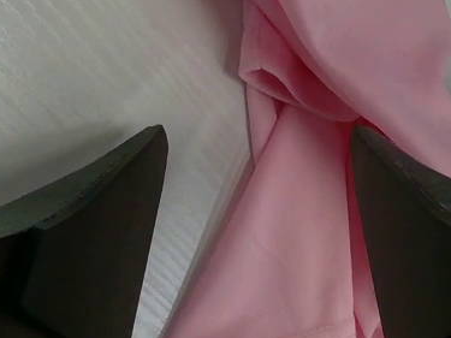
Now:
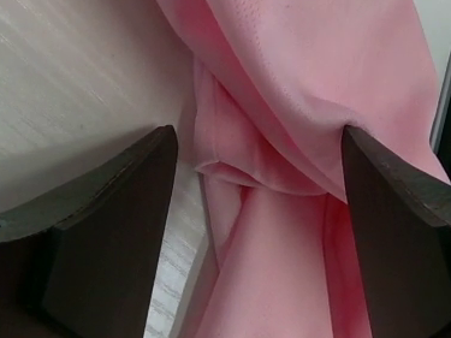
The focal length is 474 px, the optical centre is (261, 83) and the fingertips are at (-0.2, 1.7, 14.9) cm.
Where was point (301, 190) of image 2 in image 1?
[329, 115]
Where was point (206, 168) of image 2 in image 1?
[249, 76]
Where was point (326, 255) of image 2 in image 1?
[348, 180]
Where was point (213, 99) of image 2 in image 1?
[258, 24]
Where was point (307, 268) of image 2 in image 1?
[330, 191]
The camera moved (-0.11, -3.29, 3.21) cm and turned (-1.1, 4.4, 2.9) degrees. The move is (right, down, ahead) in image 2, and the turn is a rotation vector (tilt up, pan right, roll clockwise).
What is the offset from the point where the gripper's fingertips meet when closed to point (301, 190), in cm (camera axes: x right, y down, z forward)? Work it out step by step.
In image 1: (329, 115)
Lens distortion: small
Corrected for the turn = (329, 115) rotated by (1.1, -4.4, -2.9) degrees = (293, 103)
Disparity in y = 103 - 190 = -87 px
Pixels from centre = 103 - 83 = 20 px
Depth = (focal length * move down - pixels from centre * move ahead) / disparity = (474 * (-3.29) - 20 * 3.21) / (-87) = (-1559.46 - 64.2) / (-87) = -1623.66 / (-87) = 18.7 cm
Right of the camera = (x - centre x) * depth / focal length = (301 - 261) * 18.7 / 474 = 1.6 cm
Down from the camera = (y - centre y) * depth / focal length = (190 - 83) * 18.7 / 474 = 4.2 cm
Offset = (right, down, depth) - fingertips = (1.6, 4.2, 18.7) - (-0.2, 1.7, 14.9) = (1.8, 2.5, 3.8) cm
Would closing now pinch that exact spot? no
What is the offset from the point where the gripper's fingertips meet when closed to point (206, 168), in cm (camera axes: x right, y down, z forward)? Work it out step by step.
In image 1: (249, 76)
Lens distortion: small
Corrected for the turn = (249, 76) rotated by (1.1, -4.4, -2.9) degrees = (212, 68)
Disparity in y = 68 - 168 = -100 px
Pixels from centre = 68 - 83 = -15 px
Depth = (focal length * move down - pixels from centre * move ahead) / disparity = (474 * (-3.29) - (-15) * 3.21) / (-100) = (-1559.46 - (-48.15)) / (-100) = -1511.31 / (-100) = 15.1 cm
Right of the camera = (x - centre x) * depth / focal length = (206 - 261) * 15.1 / 474 = -1.8 cm
Down from the camera = (y - centre y) * depth / focal length = (168 - 83) * 15.1 / 474 = 2.7 cm
Offset = (right, down, depth) - fingertips = (-1.8, 2.7, 15.1) - (-0.2, 1.7, 14.9) = (-1.6, 1.0, 0.2) cm
Would closing now pinch that exact spot? yes
